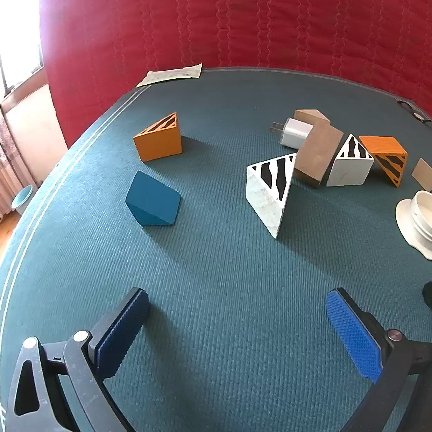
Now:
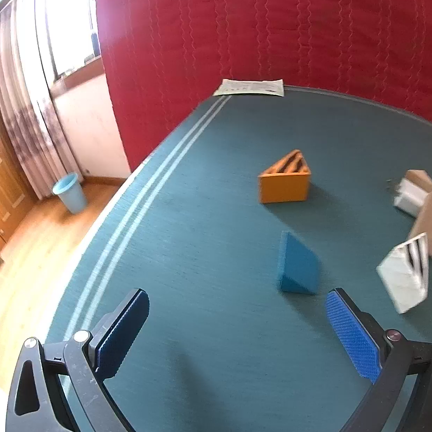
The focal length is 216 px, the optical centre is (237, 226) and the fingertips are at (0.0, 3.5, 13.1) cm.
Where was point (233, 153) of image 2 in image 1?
[133, 129]
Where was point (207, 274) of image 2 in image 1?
[91, 222]
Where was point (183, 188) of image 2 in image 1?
[89, 164]
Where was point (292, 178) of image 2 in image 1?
[162, 133]
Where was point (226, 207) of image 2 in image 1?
[115, 170]
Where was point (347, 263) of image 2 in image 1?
[211, 196]
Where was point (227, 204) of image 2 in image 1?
[117, 168]
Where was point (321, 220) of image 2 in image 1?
[193, 165]
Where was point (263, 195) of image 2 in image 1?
[140, 153]
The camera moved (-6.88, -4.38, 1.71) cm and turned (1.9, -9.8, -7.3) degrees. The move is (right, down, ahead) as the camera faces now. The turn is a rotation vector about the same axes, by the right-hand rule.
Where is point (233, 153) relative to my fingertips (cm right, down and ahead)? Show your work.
Match in image 1: (133, 129)
Lens distortion: too large to triangulate
Estimated depth ≈ 23.5 cm
Right of the camera ≈ -0.5 cm
Down from the camera ≈ -8.3 cm
Offset = (right, down, depth) - fingertips = (-0.5, -8.3, 23.5) - (0.0, 3.5, 13.1) = (-0.5, -11.8, 10.4) cm
Would closing now pinch that exact spot? no
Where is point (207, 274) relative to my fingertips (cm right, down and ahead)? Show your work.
Match in image 1: (91, 222)
Lens distortion: too large to triangulate
Estimated depth ≈ 14.2 cm
Right of the camera = (x - centre x) * depth / focal length = (207 - 237) * 14.2 / 216 = -2.0 cm
Down from the camera = (y - centre y) * depth / focal length = (274 - 226) * 14.2 / 216 = 3.2 cm
Offset = (right, down, depth) - fingertips = (-2.0, 3.2, 14.2) - (0.0, 3.5, 13.1) = (-2.0, -0.3, 1.1) cm
Would closing now pinch that exact spot? maybe
